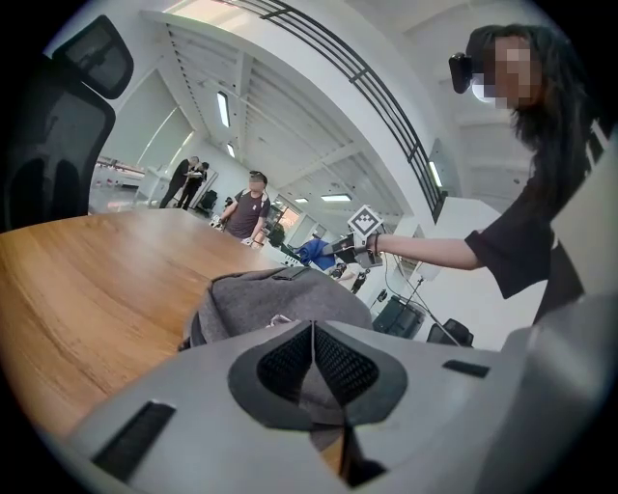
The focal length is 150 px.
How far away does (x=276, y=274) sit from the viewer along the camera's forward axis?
0.269m

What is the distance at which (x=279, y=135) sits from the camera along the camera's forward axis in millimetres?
2572

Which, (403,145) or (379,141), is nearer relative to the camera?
(379,141)

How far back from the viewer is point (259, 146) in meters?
3.342

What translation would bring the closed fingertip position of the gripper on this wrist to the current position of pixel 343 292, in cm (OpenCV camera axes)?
(6.8, 5.0, 21.5)

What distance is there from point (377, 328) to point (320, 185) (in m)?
3.556

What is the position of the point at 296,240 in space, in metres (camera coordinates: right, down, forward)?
(-0.428, -0.247, 4.607)

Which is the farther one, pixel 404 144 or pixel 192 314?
pixel 404 144

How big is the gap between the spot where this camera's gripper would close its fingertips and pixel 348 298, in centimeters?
22.6

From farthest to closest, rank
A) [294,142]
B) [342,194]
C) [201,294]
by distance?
[342,194]
[294,142]
[201,294]

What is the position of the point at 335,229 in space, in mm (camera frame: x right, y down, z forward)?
(886, -681, 5045)

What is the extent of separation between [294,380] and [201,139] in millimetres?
6674

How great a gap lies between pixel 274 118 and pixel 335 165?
1.457 meters

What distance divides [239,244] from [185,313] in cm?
62.5

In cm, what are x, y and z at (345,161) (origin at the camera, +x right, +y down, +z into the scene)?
(62.2, -155.5, 233.8)

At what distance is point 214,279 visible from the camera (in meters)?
0.180

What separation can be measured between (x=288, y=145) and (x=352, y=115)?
6.281 ft

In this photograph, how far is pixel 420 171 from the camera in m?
2.245

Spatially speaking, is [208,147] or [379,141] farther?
[208,147]

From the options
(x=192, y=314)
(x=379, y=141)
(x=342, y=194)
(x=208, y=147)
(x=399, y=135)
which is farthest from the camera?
(x=208, y=147)

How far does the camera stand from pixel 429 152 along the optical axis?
2305 mm

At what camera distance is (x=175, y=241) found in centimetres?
34.0

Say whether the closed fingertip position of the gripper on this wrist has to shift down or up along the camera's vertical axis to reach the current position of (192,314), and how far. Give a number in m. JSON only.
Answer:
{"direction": "down", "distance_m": 0.040}

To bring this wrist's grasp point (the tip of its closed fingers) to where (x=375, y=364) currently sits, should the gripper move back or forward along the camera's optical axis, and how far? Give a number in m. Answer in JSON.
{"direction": "back", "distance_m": 0.061}

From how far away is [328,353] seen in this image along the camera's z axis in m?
0.082

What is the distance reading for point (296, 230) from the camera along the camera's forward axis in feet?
14.887

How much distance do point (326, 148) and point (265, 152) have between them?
219.8 centimetres
